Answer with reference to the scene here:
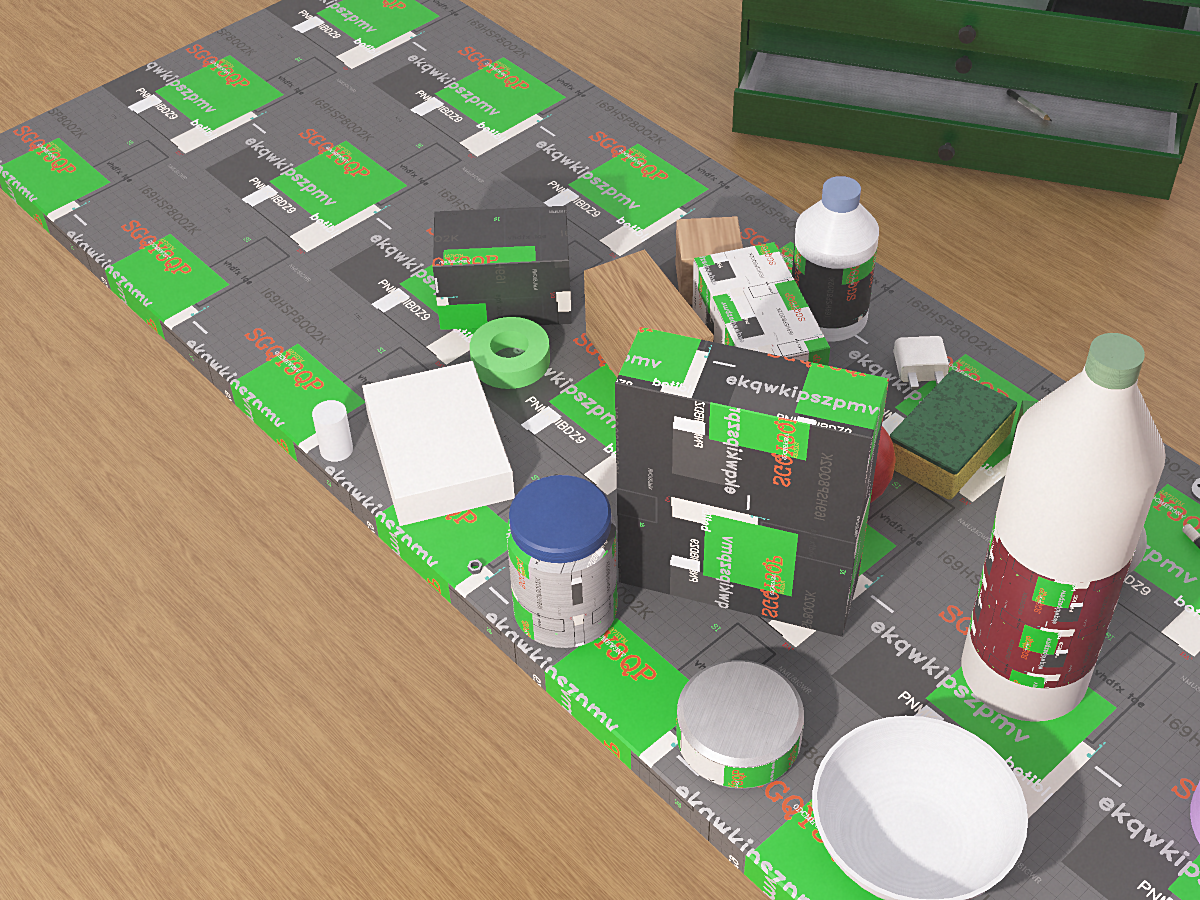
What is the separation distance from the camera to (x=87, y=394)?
8.187 ft

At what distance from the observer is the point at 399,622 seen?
2.198 metres

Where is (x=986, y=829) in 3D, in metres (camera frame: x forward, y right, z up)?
(1.071, 0.249, -0.244)

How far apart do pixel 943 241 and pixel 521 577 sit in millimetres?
1717

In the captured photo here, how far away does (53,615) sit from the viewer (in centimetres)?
221.7

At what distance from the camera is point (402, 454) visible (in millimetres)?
1276

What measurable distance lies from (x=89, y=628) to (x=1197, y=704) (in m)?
1.514

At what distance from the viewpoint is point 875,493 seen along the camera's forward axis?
4.068 feet

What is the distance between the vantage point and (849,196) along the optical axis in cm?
131.3

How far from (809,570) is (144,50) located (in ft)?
7.678

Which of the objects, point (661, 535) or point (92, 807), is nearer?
point (661, 535)

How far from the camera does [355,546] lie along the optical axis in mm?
2287

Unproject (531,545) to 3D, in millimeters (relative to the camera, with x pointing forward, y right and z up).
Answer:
(1114, -46, -64)

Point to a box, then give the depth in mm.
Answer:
[438, 443], 1283 mm

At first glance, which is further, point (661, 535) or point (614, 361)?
point (614, 361)

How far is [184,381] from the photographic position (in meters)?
2.510

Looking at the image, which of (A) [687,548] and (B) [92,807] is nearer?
(A) [687,548]

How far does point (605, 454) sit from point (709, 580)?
0.556 feet
